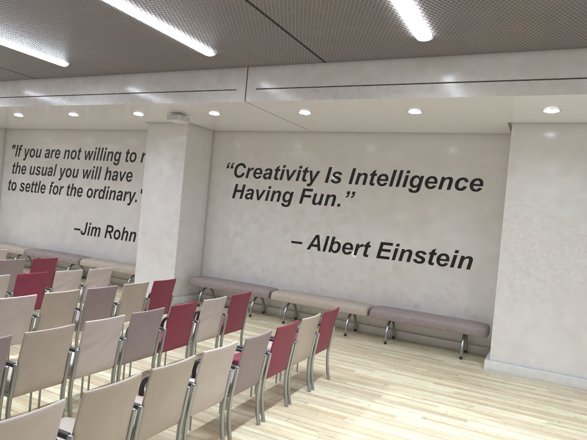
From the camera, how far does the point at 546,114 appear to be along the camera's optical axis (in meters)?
6.47

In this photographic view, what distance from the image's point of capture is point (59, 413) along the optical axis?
2604 mm

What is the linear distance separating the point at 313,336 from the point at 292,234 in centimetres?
418

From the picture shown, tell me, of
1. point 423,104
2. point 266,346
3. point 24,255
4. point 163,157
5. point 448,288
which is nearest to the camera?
point 266,346

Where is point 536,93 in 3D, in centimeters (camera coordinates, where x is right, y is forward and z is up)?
(270, 565, 141)

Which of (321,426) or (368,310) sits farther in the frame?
(368,310)

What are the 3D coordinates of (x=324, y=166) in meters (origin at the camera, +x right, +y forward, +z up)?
(0.58, 9.36, 1.00)

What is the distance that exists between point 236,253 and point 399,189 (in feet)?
11.5

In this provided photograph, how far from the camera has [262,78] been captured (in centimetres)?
724

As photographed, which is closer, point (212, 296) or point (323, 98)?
point (323, 98)

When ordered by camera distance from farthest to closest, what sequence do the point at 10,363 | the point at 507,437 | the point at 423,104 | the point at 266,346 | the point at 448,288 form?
the point at 448,288
the point at 423,104
the point at 507,437
the point at 266,346
the point at 10,363

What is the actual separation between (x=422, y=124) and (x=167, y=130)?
4.95 metres

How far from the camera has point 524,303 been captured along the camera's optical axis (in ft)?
23.1

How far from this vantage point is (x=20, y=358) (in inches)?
149

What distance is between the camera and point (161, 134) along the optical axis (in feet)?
32.9

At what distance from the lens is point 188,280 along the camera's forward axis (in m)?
10.2

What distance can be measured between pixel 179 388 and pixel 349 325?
5.82 metres

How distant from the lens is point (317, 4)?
4962mm

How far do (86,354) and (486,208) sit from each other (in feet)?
20.6

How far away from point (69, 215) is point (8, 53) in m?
5.26

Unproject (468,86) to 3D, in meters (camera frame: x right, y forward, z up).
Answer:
(2.05, 5.98, 1.58)

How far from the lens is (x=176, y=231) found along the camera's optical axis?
978 cm
